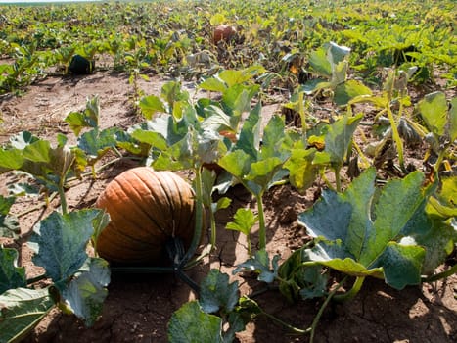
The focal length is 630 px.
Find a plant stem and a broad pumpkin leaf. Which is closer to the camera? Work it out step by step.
Plant stem: pixel (197, 216), depth ≈ 169.4 cm
Broad pumpkin leaf: pixel (369, 229), depth ≈ 139.4 cm
Compare the depths: 139.4 < 169.4
Answer: broad pumpkin leaf
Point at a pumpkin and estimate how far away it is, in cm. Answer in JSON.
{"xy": [145, 216], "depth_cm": 168.0}
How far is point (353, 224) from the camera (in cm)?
141.2
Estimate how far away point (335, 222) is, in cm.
143.9
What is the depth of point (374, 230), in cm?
139.2
